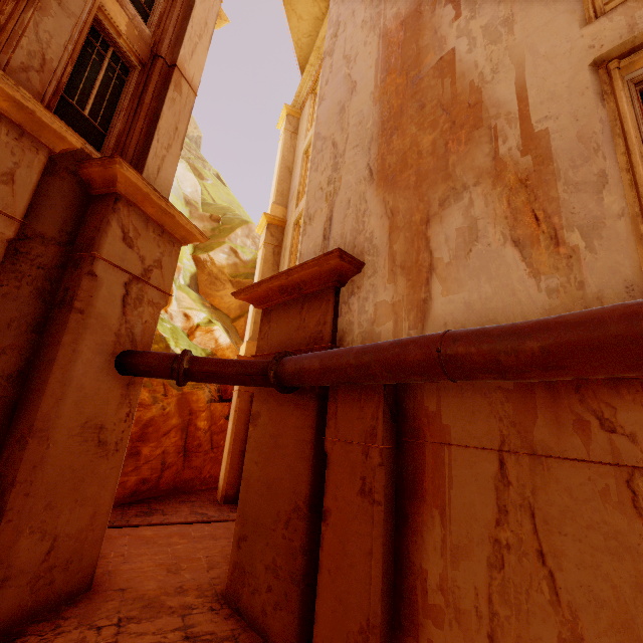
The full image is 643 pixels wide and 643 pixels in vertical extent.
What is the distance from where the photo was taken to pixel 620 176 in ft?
11.1

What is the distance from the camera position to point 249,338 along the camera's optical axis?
44.9 ft

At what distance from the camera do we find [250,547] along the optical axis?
5.68 meters

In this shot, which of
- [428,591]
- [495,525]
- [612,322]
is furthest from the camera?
[428,591]

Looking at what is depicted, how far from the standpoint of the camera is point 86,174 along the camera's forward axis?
20.1 feet

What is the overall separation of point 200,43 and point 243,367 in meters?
9.27

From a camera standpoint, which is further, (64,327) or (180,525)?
(180,525)

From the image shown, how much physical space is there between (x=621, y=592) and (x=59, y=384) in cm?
728

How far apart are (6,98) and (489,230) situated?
7.08m

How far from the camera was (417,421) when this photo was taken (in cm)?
413

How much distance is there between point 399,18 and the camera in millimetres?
6941

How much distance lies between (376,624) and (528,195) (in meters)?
5.29

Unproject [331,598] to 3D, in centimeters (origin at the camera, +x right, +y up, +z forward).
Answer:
(12, -348, 405)

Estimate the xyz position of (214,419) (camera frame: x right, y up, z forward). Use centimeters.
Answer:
(-493, -451, 1481)

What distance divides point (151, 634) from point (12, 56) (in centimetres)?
906

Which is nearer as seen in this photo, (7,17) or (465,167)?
(465,167)

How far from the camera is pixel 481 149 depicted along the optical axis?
4590 mm

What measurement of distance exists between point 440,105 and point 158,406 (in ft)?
41.2

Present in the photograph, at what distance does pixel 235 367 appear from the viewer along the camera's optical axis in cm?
609

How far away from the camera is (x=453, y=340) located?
10.0ft

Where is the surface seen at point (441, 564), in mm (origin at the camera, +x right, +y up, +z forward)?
(1305, -2637, 3494)

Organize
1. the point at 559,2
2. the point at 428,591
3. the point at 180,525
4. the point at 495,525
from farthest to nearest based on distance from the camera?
1. the point at 180,525
2. the point at 559,2
3. the point at 428,591
4. the point at 495,525

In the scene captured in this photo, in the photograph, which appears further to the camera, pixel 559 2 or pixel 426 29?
pixel 426 29
